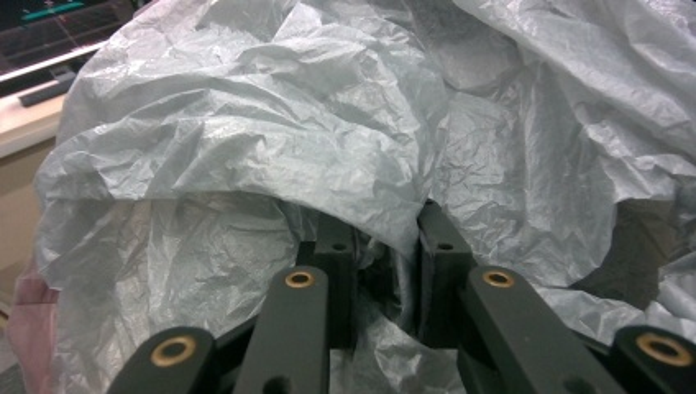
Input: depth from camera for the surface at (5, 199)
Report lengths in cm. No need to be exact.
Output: 118 cm
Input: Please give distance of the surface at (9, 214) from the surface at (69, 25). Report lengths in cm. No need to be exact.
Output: 93 cm
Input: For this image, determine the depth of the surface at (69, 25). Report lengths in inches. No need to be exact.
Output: 63 in
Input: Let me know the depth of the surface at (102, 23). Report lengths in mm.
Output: 1674 mm
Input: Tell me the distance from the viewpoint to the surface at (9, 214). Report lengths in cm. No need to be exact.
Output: 120 cm
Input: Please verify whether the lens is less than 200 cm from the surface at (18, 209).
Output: yes
